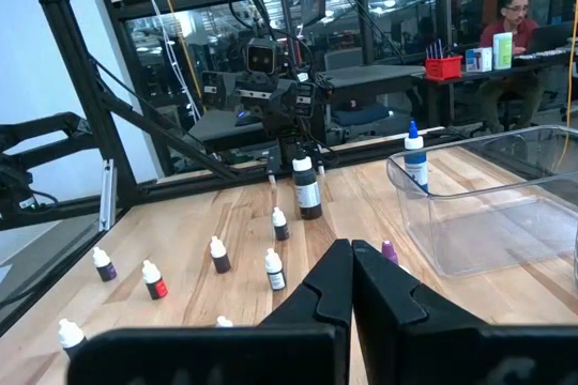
To line the gripper up with the white-capped bottle at (273,262), it should move 61 millimeters left and 150 millimeters down.
Taken left-right from the claw, the white cap at (71,335) is located 242 millimeters left.
For the fingertips to be even with the white cap at (71,335), the arm must advance 159 millimeters.
The white-capped bottle at (273,262) sits 384 millimeters from the camera.
Looking through the wrist camera, the vertical separation between the gripper's forward line and the white cap at (71,335) is 181 millimeters down.
